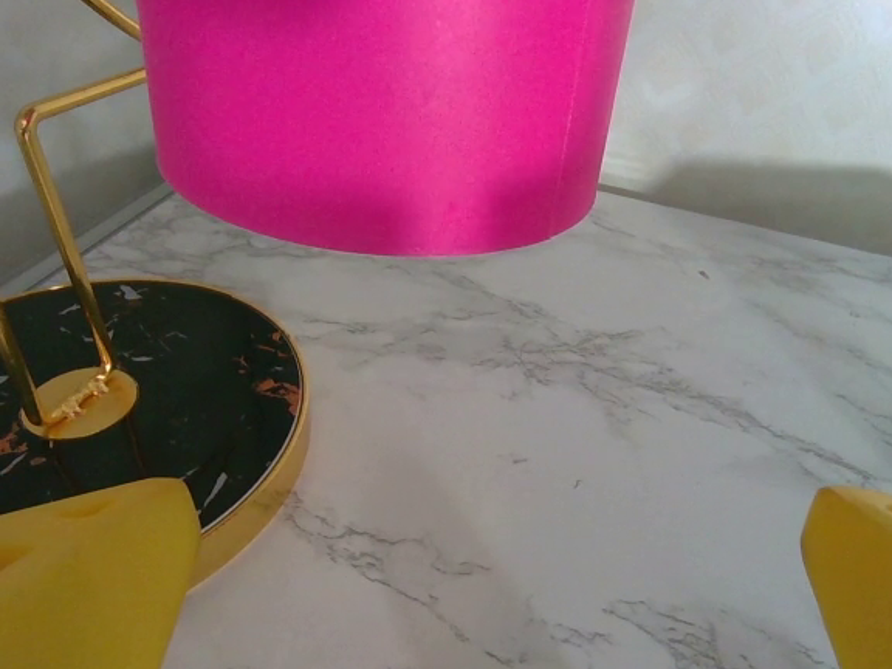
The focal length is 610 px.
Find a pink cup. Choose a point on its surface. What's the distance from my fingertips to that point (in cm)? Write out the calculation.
Where the fingertips would meet: pixel (499, 514), depth ≈ 9.5 cm
Pink cup: pixel (366, 104), depth ≈ 7.9 cm
Ahead = object depth - fingertip depth = 7.9 - 9.5 = -1.6 cm
Right of the fingertips ≈ -1.8 cm
Down from the fingertips ≈ -5.9 cm
Total distance = sqrt(ahead^2 + right^2 + down^2) = sqrt((-1.6)^2 + (-1.8)^2 + (-5.9)^2) = 6.4 cm
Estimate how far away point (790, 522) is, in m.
0.242
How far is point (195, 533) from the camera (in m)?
0.096
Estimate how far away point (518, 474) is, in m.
0.242
